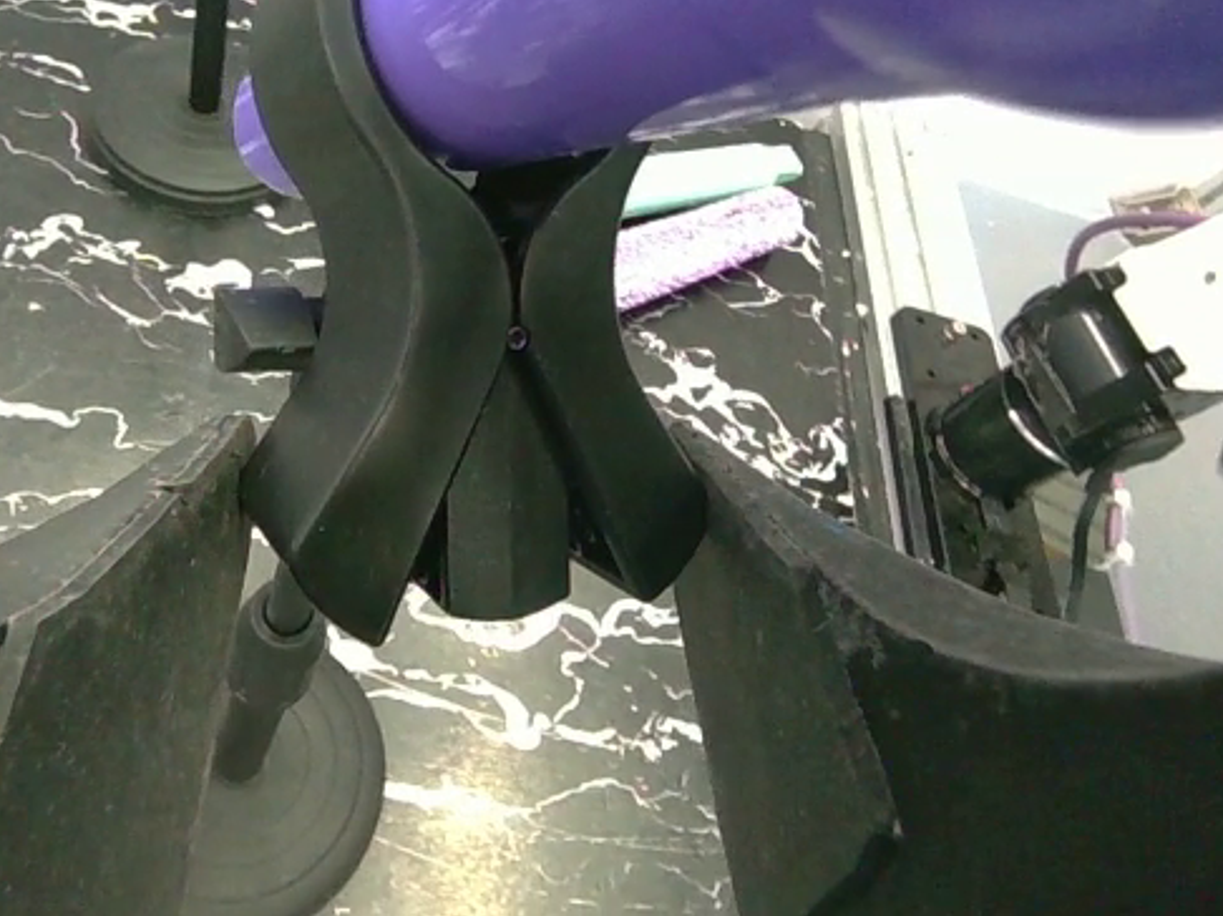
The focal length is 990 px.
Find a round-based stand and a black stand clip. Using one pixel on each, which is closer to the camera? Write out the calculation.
Round-based stand: pixel (280, 839), depth ≈ 34.2 cm
Black stand clip: pixel (466, 441), depth ≈ 11.3 cm
Comparison: 11.3 < 34.2
Closer to the camera: black stand clip
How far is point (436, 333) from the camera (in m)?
0.108
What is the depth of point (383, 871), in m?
0.362
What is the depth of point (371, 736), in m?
0.370
